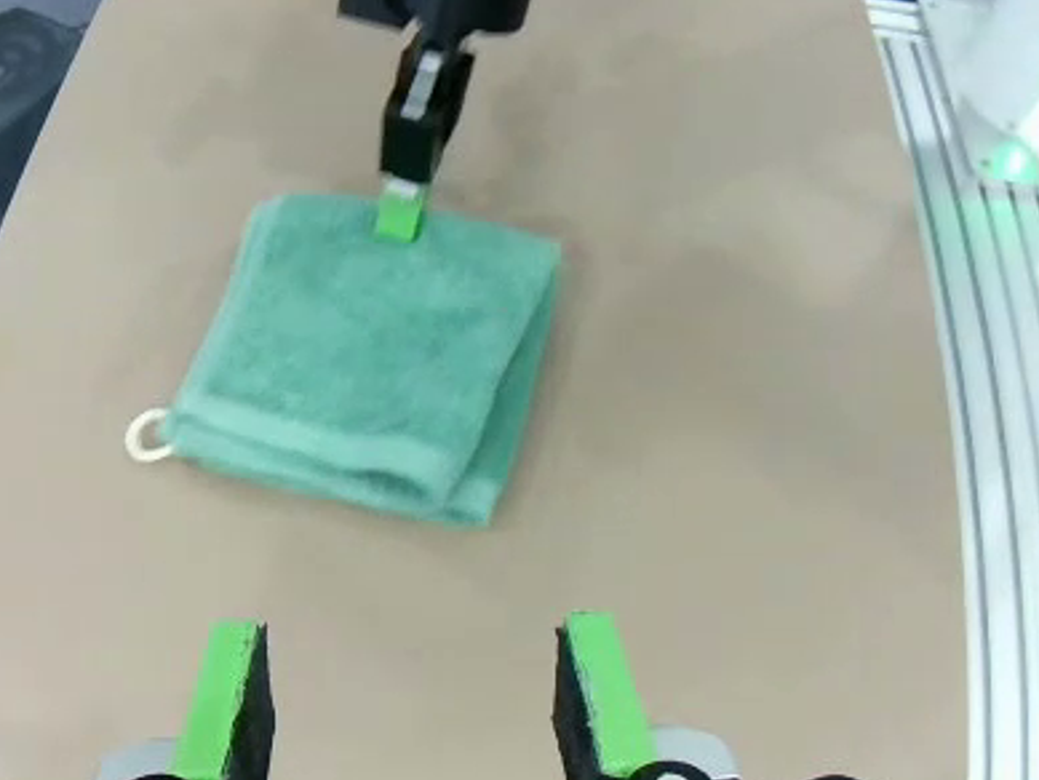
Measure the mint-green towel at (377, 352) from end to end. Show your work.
Real size ≈ 17.3 cm
Opposite edges: (221, 315), (532, 390)
Size in the image = √((532 - 221)² + (390 - 315)²) = 320 px
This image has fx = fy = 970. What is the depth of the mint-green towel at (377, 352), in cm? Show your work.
Distance = focal length × real size / size in the image = 970 × 17.3 / 320 = 52.4 cm
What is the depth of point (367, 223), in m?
0.53
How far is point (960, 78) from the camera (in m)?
0.74
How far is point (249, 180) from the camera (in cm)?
59.6
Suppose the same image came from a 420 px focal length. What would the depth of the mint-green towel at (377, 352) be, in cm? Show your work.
Distance = focal length × real size / size in the image = 420 × 17.3 / 320 = 22.7 cm
